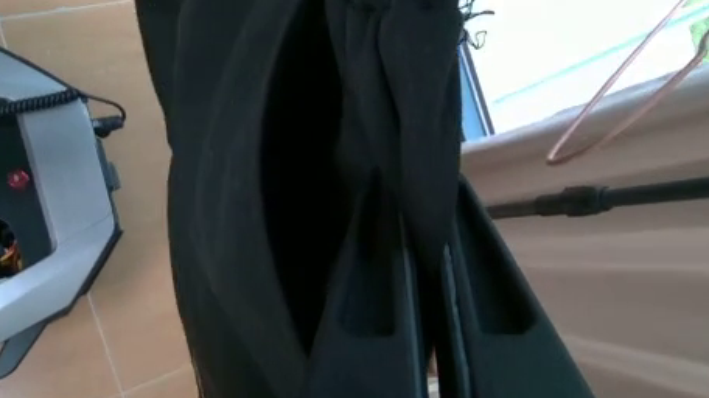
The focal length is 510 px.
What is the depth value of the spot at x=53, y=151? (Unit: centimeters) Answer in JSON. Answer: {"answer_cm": 89.9}
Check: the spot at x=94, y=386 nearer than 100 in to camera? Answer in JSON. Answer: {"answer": true}
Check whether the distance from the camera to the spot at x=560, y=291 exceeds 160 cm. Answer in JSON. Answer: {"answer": false}
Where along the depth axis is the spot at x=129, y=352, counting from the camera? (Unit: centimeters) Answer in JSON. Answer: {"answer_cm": 113.0}
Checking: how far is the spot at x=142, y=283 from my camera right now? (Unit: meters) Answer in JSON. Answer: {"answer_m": 1.144}
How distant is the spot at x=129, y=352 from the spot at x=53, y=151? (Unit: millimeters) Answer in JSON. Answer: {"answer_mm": 484}
